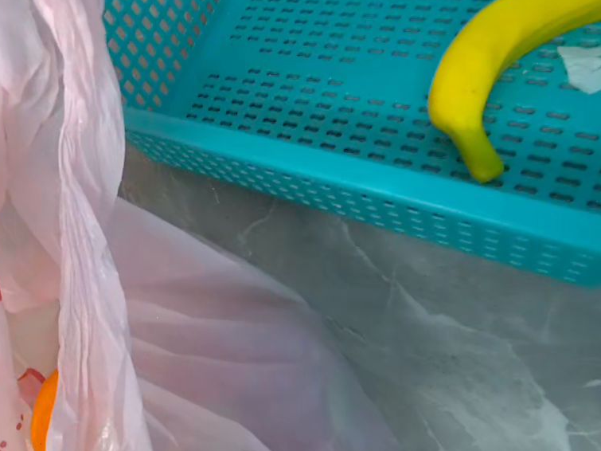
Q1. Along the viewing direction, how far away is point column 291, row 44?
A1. 42.8 cm

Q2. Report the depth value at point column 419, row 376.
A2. 31.1 cm

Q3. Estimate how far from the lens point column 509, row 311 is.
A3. 32.2 cm

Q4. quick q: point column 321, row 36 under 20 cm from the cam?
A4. no

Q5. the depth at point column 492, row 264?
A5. 33.3 cm

